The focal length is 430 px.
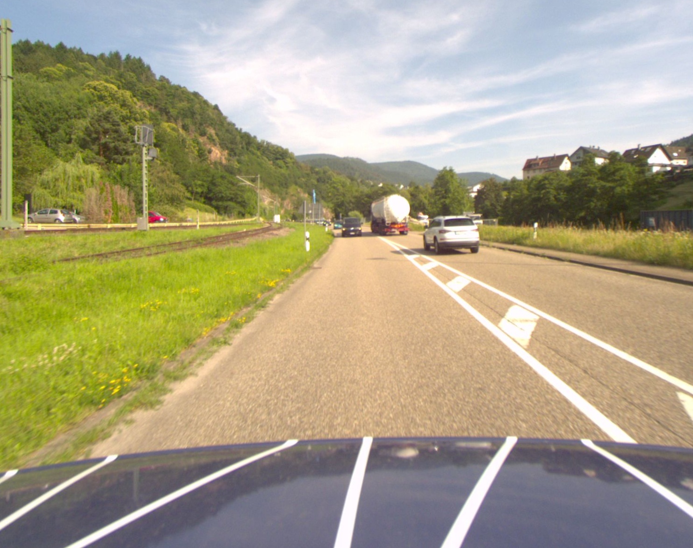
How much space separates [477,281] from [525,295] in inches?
90.5

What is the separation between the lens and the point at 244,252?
1866 centimetres

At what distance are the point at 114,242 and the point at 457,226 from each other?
585 inches

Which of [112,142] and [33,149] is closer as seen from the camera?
[33,149]

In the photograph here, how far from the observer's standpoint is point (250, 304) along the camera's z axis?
328 inches

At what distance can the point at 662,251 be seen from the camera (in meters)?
11.8

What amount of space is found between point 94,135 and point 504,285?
7970cm

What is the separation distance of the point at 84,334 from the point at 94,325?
89 centimetres

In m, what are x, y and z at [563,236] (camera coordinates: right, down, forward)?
(9.11, -1.58, 17.21)

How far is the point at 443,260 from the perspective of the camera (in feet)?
54.9

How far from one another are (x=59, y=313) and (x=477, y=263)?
1223cm

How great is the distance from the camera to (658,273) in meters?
10.2

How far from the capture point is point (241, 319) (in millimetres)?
7421

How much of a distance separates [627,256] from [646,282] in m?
3.67

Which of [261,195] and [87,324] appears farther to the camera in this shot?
[261,195]

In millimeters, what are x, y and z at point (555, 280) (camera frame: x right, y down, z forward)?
(5239, 135, 10429)

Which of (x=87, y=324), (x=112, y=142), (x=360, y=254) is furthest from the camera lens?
(x=112, y=142)

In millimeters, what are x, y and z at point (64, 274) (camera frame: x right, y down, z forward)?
(-6444, -53, 10247)

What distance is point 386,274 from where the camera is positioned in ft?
43.9

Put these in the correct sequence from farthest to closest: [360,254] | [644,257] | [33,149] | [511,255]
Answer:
[33,149], [360,254], [511,255], [644,257]

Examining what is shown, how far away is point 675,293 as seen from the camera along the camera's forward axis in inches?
312

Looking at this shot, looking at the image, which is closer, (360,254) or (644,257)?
(644,257)

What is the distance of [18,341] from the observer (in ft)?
18.8
